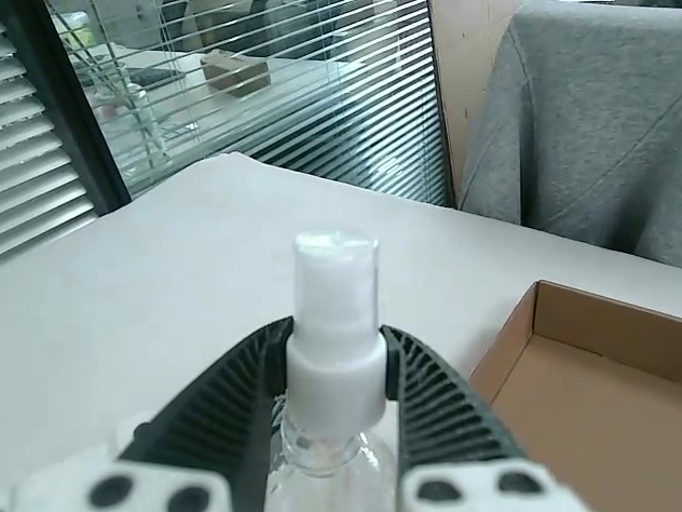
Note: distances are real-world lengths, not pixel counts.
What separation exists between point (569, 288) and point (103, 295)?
17.06 inches

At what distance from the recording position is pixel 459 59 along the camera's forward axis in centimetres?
97.5

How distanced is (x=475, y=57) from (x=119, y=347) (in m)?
0.886

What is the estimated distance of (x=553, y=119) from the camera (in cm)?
42.7

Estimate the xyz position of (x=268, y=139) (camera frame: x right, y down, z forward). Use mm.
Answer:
(-125, -200, 839)

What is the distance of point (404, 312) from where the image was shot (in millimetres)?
421

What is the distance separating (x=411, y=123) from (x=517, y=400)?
883 mm

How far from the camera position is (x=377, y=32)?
95.8cm

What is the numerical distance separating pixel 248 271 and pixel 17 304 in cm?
25.0

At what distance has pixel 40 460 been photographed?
13.95 inches

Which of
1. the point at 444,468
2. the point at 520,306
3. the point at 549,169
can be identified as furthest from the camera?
the point at 549,169

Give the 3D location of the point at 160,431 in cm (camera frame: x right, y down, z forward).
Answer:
(-3.2, 3.1, 8.7)

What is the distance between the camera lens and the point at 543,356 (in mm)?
348

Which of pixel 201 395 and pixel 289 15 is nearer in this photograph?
pixel 201 395

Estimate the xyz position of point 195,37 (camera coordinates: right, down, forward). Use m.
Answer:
(-0.205, -0.309, 0.690)

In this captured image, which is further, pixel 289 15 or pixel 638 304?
pixel 289 15

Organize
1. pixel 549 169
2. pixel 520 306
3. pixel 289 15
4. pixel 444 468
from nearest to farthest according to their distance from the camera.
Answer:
1. pixel 444 468
2. pixel 520 306
3. pixel 549 169
4. pixel 289 15

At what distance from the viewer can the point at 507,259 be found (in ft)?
1.485

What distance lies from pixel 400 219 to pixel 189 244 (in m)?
0.240

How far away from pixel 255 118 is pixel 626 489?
27.80 inches

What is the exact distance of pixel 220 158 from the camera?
0.737 metres

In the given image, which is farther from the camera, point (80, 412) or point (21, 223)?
point (21, 223)

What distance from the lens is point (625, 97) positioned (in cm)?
37.7
